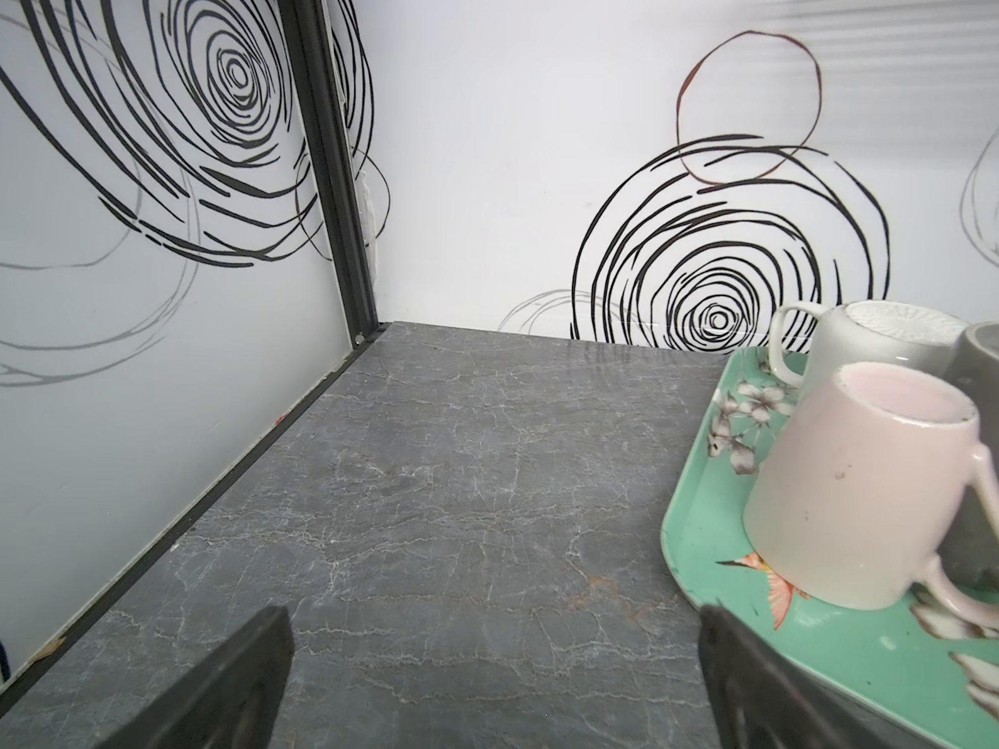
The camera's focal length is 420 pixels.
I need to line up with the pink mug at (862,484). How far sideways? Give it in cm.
right 16.9
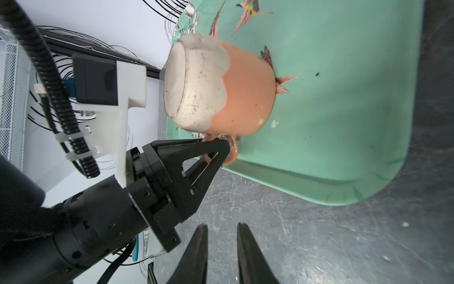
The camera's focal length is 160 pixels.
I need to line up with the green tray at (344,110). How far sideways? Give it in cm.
right 9.0
